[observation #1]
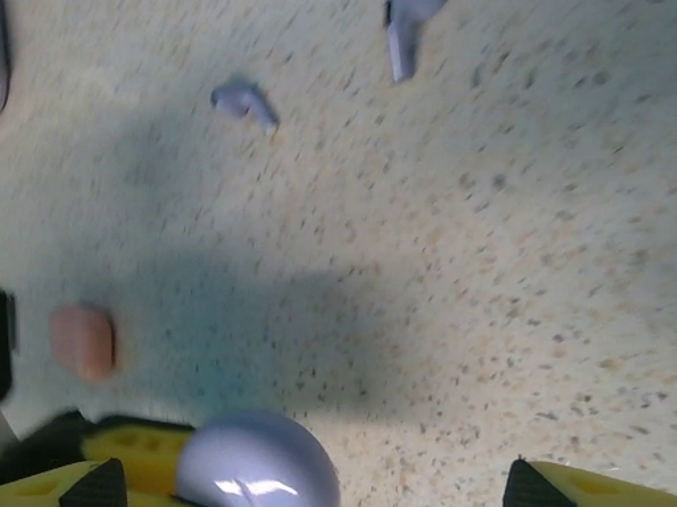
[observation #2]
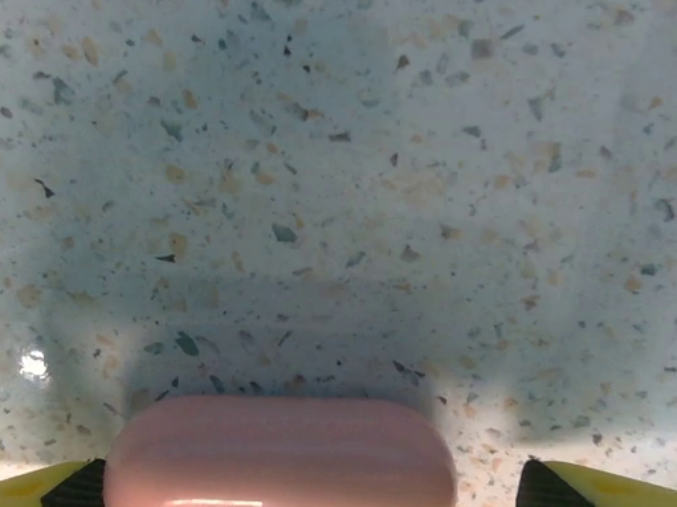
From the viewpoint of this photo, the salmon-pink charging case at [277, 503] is 7.9cm away.
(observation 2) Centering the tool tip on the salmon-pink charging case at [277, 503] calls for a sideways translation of 0.6cm to the left.
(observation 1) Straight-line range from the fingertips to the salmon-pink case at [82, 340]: 25.4cm.
